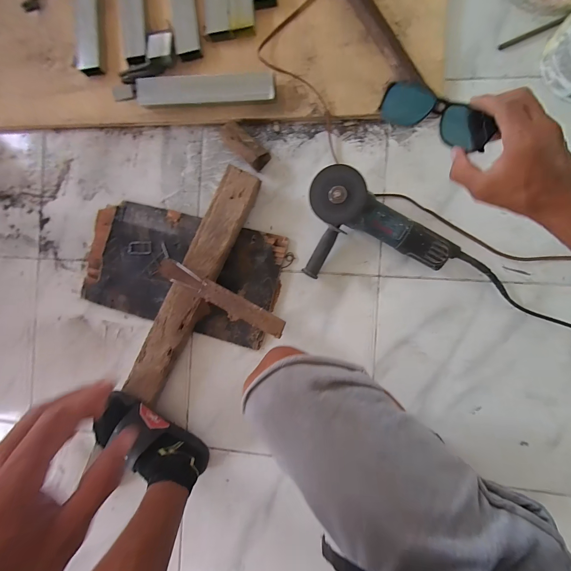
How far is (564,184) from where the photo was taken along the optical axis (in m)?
0.288

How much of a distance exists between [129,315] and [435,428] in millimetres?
703

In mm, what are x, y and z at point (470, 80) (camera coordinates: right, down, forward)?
(358, -397, 568)

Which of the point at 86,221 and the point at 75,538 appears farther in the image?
the point at 86,221

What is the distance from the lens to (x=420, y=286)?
1.961ft

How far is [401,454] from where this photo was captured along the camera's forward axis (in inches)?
12.60

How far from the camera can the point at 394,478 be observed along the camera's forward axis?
306mm

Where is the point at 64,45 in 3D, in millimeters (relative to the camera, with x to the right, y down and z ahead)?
(-519, -565, 689)

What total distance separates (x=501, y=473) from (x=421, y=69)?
0.799 metres

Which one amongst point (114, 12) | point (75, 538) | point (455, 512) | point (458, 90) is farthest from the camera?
point (114, 12)

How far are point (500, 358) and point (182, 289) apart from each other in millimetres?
654

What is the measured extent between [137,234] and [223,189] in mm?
237

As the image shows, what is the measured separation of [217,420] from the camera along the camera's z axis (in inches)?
25.59

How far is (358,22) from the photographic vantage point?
1.942ft

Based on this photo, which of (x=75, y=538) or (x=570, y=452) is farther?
(x=570, y=452)

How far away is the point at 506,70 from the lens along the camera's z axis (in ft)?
1.909

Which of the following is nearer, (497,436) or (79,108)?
(497,436)

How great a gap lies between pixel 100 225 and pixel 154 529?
59.2 centimetres

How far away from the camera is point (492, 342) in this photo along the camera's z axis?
0.579 meters

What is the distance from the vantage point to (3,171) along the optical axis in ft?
2.294

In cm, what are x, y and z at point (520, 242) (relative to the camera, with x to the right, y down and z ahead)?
(43.8, -8.0, 54.7)

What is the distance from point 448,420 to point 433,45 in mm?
739

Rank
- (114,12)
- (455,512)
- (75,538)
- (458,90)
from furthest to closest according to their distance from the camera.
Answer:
(114,12), (458,90), (455,512), (75,538)
